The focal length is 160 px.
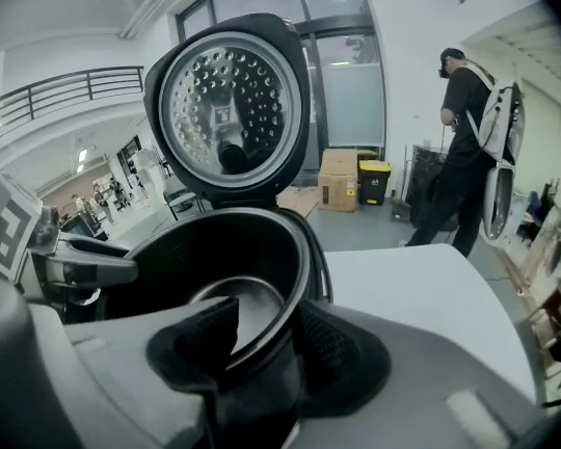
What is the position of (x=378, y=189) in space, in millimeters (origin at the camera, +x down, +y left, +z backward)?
(-453, -1299, -1879)

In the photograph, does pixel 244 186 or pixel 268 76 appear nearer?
pixel 268 76

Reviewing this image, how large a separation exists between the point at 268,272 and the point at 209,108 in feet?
0.80

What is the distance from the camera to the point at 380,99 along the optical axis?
5.530ft

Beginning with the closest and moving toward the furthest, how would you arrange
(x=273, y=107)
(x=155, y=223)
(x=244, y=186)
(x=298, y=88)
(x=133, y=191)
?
1. (x=298, y=88)
2. (x=273, y=107)
3. (x=244, y=186)
4. (x=155, y=223)
5. (x=133, y=191)

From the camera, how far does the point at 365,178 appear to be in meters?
1.86

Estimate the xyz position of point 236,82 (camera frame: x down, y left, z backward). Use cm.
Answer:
(-19.0, 5.6, -16.1)

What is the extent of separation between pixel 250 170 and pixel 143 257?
0.684 feet

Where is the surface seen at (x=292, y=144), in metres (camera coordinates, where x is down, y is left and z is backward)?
(-0.106, -0.017, -0.196)

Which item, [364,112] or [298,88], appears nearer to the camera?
[298,88]

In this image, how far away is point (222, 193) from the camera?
0.836 feet

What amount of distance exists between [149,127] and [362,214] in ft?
16.51

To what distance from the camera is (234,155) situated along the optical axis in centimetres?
22.4

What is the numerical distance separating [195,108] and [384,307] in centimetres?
48.5

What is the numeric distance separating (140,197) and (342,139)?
6.01 m

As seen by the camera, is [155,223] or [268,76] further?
[155,223]

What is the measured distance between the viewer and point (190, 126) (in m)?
0.20

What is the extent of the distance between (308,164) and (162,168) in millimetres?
3210

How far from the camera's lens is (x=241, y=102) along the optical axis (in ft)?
0.58

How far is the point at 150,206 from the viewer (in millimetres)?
3794

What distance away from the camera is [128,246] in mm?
2009

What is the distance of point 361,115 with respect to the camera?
1.93m

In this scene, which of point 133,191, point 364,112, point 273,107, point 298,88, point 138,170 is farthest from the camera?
point 133,191
